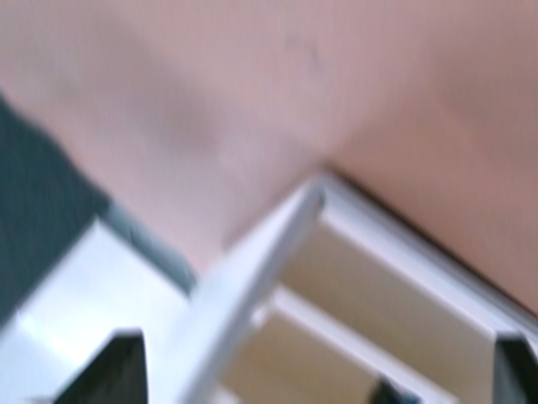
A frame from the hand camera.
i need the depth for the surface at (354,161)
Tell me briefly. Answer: 38.0 centimetres.
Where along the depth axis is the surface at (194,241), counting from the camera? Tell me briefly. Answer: Roughly 74.0 centimetres from the viewpoint.
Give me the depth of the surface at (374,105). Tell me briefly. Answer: Approximately 32.0 centimetres.
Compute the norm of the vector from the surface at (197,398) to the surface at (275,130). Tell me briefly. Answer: ~17.3 centimetres
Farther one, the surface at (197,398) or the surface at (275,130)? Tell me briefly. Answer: Looks like the surface at (275,130).
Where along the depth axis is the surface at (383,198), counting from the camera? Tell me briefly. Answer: Approximately 40.3 centimetres.
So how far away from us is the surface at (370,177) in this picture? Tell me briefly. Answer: Looks like 38.7 centimetres.
